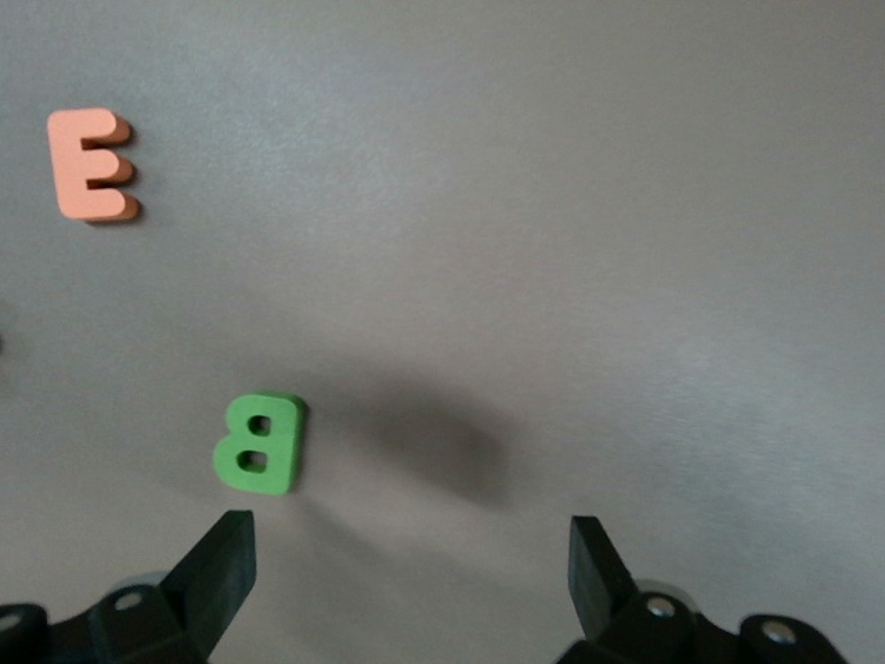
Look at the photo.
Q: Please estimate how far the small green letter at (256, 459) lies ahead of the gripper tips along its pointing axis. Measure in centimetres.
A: 1.3 cm.
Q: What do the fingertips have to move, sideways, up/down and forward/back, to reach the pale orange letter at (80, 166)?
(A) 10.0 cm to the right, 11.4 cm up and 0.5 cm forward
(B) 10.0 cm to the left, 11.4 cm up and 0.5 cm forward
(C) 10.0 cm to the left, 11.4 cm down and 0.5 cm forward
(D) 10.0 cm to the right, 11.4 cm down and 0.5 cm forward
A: (B) 10.0 cm to the left, 11.4 cm up and 0.5 cm forward
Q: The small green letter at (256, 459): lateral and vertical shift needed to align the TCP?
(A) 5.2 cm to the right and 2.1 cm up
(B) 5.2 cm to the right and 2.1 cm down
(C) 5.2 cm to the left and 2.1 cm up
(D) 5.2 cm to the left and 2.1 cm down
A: (C) 5.2 cm to the left and 2.1 cm up
